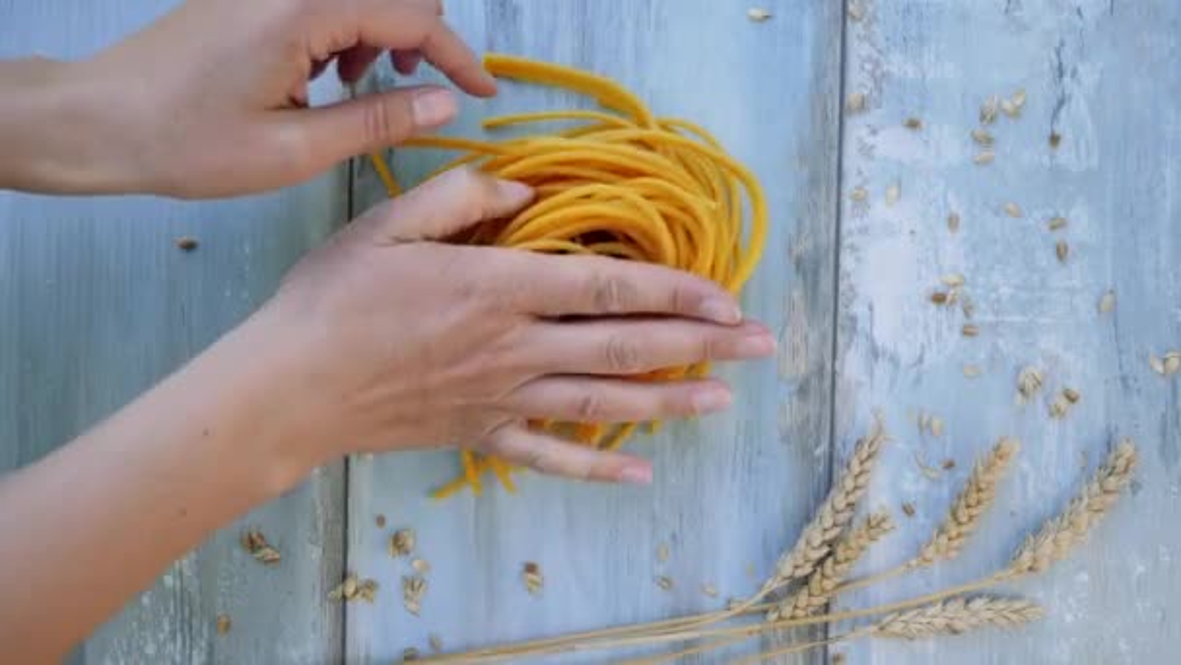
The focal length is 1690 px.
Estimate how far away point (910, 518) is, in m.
0.594
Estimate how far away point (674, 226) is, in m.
0.537
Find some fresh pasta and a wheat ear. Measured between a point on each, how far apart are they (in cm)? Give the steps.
Fresh pasta: pixel (608, 207), depth ≈ 52.3 cm
Wheat ear: pixel (824, 520), depth ≈ 57.9 cm
Offset across the image ≈ 12.7 cm
Depth offset = 57.9 - 52.3 = 5.6 cm
Straight-line distance = √(offset across the image² + depth offset²) = √(12.7² + 5.6²) = 13.9 cm
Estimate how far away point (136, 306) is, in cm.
57.1
